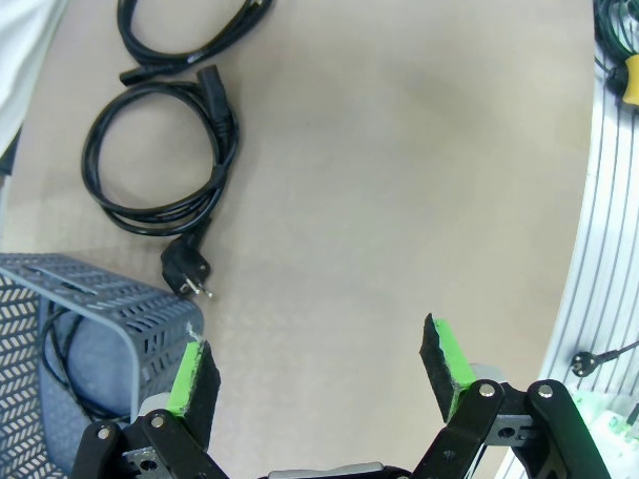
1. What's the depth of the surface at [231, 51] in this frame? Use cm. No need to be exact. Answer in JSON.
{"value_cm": 31}
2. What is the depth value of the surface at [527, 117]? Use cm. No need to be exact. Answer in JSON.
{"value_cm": 29}
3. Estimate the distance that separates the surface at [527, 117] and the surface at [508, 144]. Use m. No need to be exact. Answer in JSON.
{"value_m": 0.03}
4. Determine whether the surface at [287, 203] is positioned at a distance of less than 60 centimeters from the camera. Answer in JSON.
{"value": true}
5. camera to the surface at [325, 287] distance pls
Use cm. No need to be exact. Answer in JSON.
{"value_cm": 31}
